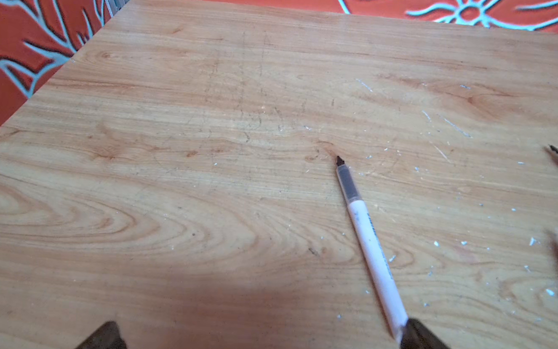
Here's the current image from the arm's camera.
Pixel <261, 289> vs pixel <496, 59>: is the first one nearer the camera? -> yes
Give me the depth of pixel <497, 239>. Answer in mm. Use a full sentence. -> From the look of it, pixel <497, 239> is 201 millimetres from the camera.
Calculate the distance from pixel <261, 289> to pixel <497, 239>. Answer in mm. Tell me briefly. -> The distance of pixel <261, 289> from pixel <497, 239> is about 161 millimetres.
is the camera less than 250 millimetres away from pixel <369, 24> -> no
